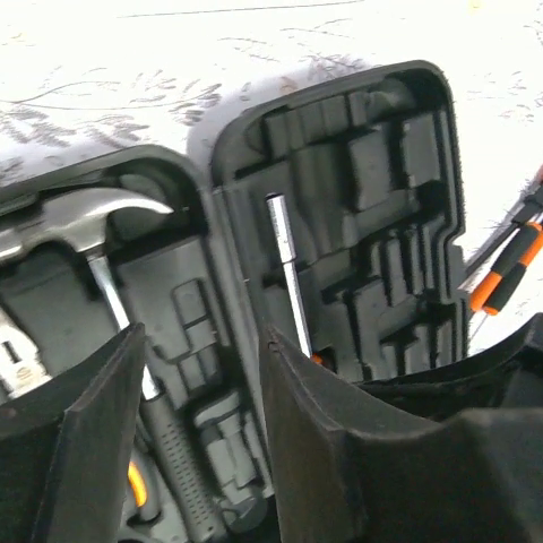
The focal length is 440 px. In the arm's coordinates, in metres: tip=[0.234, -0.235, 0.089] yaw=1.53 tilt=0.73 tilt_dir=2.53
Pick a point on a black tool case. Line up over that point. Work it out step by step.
Black tool case: at (358, 149)
Where the gripper would land: (148, 289)
Gap right in the picture ≈ 0.116 m
Gap up in the picture ≈ 0.061 m
Picture right, in the arm's axes = (cos(yaw), sin(yaw)) = (cos(1.53), sin(1.53)) = (0.041, 0.999)
Picture up, in the arm's axes = (-sin(yaw), cos(yaw)) = (-0.999, 0.041)
Move = gap right × picture right + gap up × picture up = 0.116 × (0.041, 0.999) + 0.061 × (-0.999, 0.041) = (-0.056, 0.118) m
Goal = tip + move = (0.234, -0.235) + (-0.056, 0.118) = (0.178, -0.117) m
Length of the move = √((-0.056)² + 0.118²) = 0.131 m
Already lined up (within 0.02 m)? 0.131 ≥ 0.02, so no
